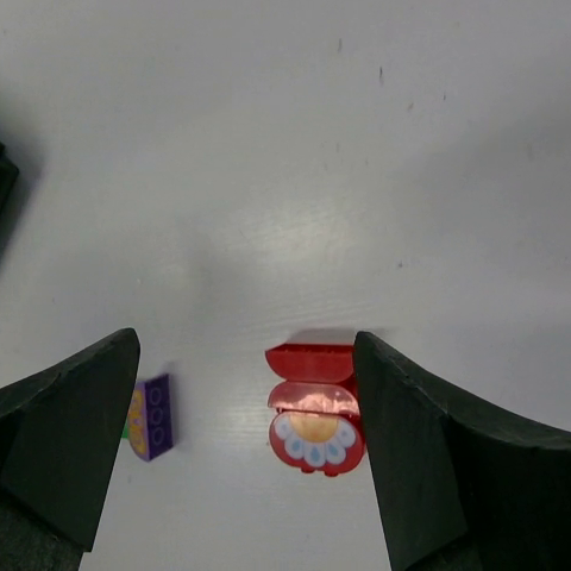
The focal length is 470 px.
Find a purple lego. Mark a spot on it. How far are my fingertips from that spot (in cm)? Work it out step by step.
Where the fingertips would meet: at (243, 341), depth ≈ 14.9 cm
Purple lego: at (149, 419), depth ≈ 36.2 cm
Ahead = object depth − fingertip depth = 36.2 − 14.9 = 21.3 cm
Right of the fingertips ≈ -8.1 cm
Down from the fingertips ≈ 8.7 cm
Total distance = √(ahead² + right² + down²) = √(21.3² + (-8.1)² + 8.7²) = 24.4 cm
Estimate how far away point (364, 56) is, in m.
0.30
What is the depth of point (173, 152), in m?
0.37
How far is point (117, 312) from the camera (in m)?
0.41
